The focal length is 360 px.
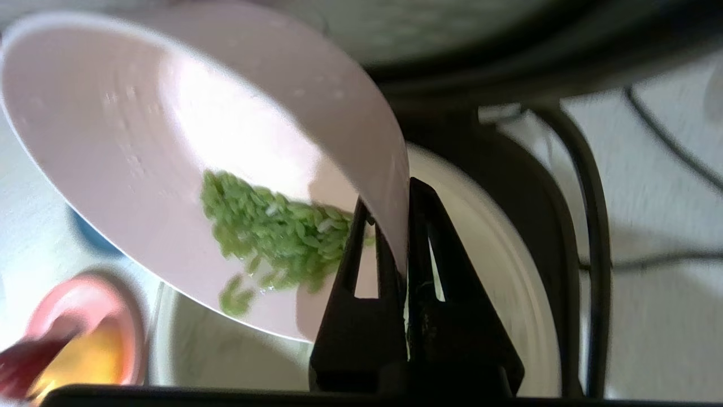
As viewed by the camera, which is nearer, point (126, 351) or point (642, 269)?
point (642, 269)

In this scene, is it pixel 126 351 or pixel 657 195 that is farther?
pixel 126 351

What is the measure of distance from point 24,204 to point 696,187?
0.85 m

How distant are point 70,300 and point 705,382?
694 millimetres

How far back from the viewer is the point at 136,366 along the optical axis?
1.395ft

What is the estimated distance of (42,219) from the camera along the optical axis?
1.786ft

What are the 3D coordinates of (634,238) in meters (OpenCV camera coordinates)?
(0.238, 0.031, 0.315)

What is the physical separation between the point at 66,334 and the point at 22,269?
0.15m

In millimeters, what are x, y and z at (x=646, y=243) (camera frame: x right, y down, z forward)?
(246, 35, 311)

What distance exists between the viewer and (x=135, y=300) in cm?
46.0

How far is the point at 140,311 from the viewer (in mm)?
454

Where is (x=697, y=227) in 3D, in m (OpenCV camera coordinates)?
(0.281, 0.020, 0.301)

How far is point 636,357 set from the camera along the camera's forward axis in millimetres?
294

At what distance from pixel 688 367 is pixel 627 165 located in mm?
169

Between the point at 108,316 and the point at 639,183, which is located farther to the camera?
the point at 108,316

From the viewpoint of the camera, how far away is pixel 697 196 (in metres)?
0.30

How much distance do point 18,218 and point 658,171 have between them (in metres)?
0.83

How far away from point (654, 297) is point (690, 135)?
5.56 inches

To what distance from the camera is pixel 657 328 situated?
29.6cm

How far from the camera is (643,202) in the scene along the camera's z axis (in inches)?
12.44

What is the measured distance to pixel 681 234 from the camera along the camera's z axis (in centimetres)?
30.4
